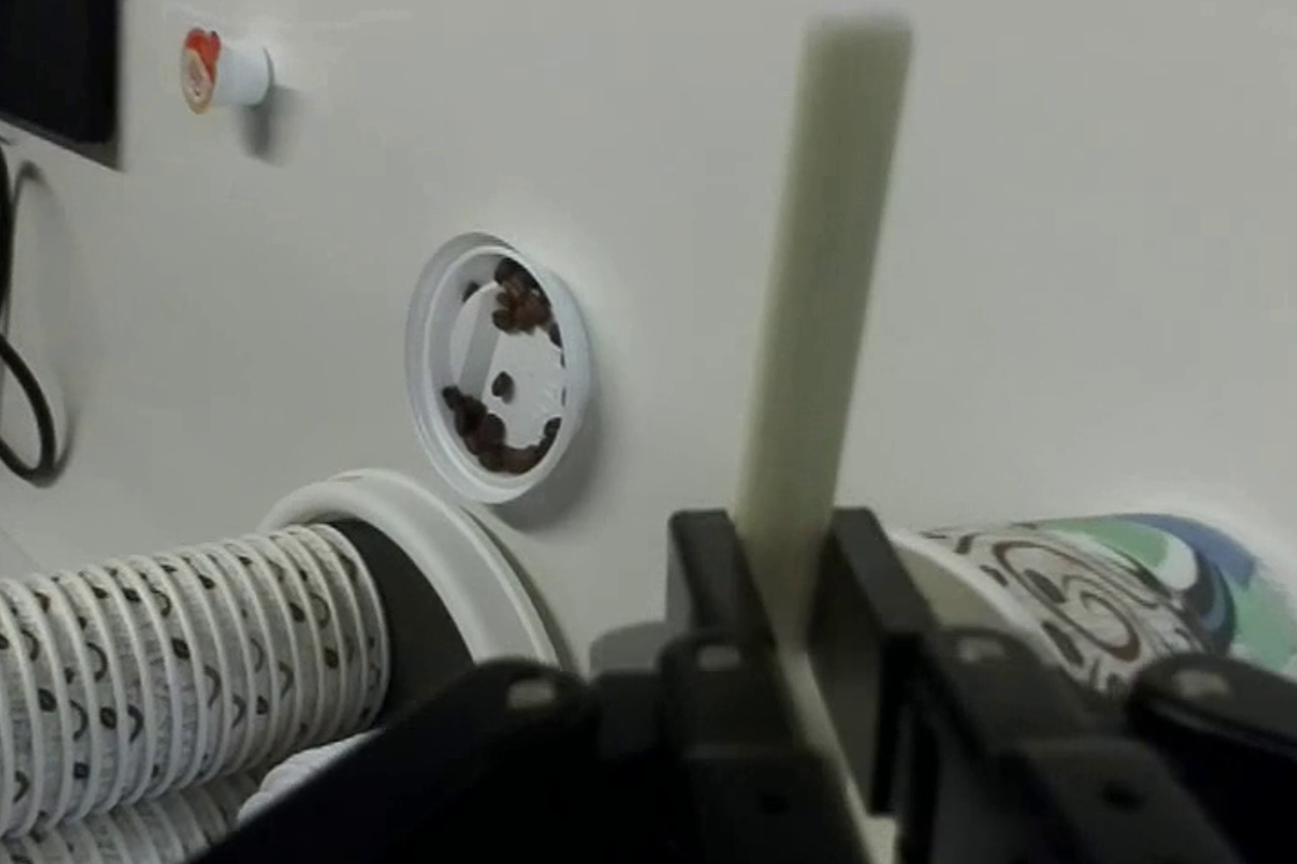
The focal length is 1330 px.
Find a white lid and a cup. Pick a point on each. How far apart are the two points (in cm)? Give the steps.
White lid: pixel (495, 357), depth ≈ 49.1 cm
Cup: pixel (1125, 590), depth ≈ 23.6 cm
Difference across the image ≈ 13.2 cm
Depth difference = 49.1 − 23.6 = 25.5 cm
Straight-line distance = √(difference across the image² + depth difference²) = √(13.2² + 25.5²) = 28.7 cm
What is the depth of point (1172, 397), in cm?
29.8
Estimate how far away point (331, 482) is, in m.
0.549
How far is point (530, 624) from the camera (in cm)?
47.4
